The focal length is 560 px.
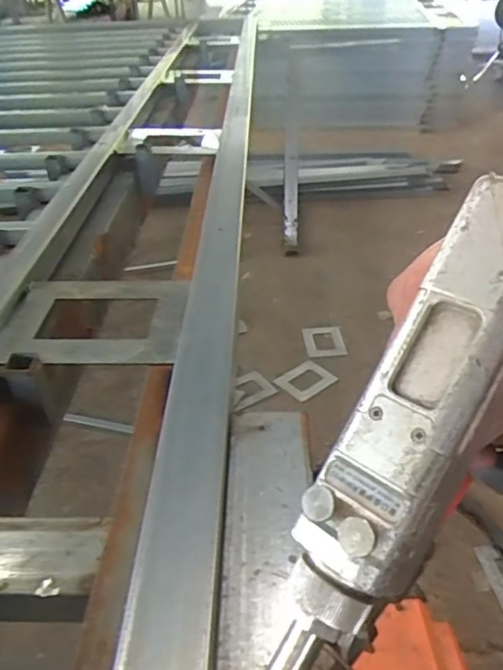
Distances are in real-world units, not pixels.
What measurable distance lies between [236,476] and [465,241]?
0.195 meters

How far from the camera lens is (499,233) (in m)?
0.174

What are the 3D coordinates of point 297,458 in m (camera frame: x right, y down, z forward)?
(0.028, 0.074, 0.333)

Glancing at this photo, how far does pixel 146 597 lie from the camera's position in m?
0.256

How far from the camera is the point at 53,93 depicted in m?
1.199

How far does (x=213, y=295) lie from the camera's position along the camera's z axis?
0.474 meters

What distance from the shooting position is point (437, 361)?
0.176 metres

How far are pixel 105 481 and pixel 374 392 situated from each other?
1.211m

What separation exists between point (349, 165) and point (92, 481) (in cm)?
175.4

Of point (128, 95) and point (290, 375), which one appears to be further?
point (290, 375)

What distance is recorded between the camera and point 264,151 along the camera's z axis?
2.450 m

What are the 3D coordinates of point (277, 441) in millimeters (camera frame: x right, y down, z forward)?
(16, 66, 344)

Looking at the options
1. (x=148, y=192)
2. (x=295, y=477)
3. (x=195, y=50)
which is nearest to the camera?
(x=295, y=477)

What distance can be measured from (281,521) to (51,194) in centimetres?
55.1

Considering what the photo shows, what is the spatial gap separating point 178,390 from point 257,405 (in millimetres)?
1112

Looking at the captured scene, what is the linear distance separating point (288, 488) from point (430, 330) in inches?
6.53

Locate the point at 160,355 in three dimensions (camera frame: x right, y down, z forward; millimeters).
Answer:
(-69, 16, 427)

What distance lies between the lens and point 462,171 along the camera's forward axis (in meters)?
2.483

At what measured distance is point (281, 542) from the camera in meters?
0.288

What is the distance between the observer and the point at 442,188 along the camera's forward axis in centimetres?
230.9

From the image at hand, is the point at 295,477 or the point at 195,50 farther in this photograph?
the point at 195,50

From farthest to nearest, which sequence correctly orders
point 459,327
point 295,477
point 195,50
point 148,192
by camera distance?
point 195,50
point 148,192
point 295,477
point 459,327
